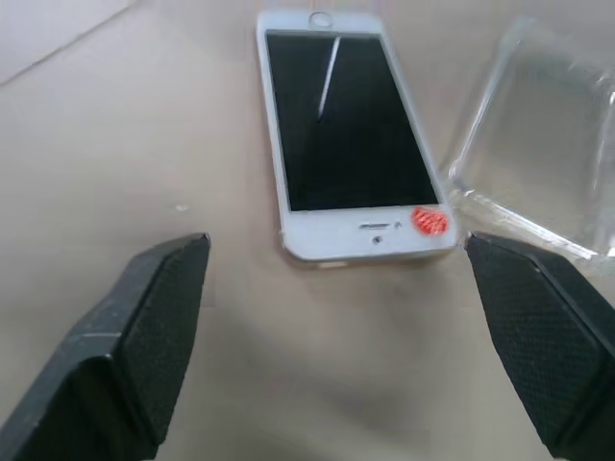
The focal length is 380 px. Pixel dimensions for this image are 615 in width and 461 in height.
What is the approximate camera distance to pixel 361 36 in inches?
6.06

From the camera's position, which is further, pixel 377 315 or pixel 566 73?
pixel 566 73

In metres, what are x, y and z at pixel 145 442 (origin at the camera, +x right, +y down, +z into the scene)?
(-0.028, 0.037, 0.066)

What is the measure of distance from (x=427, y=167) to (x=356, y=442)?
85mm

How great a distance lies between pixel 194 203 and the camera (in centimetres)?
11.0

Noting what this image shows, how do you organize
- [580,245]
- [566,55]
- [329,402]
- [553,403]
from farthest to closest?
[566,55]
[580,245]
[329,402]
[553,403]

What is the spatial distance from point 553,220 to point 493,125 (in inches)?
1.66

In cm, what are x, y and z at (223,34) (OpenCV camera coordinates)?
(-3.3, -7.7, 14.7)

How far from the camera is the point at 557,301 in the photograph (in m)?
0.07

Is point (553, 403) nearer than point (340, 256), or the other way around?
point (553, 403)

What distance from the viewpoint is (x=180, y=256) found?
7.7 cm

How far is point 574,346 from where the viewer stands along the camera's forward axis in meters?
0.06

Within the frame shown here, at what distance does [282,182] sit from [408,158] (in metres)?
0.04

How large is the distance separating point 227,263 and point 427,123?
9.0 cm

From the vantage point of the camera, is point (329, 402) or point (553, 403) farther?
point (329, 402)

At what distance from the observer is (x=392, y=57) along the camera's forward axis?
15.1cm

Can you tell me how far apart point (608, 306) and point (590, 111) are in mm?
126

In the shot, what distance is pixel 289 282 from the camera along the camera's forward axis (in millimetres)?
105

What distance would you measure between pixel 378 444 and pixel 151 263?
0.200 ft

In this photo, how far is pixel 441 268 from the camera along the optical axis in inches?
4.45

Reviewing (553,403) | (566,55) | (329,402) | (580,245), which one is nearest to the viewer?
(553,403)

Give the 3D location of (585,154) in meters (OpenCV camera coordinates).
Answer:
(0.104, -0.029, 0.141)

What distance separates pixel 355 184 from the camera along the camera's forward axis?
11.7 centimetres
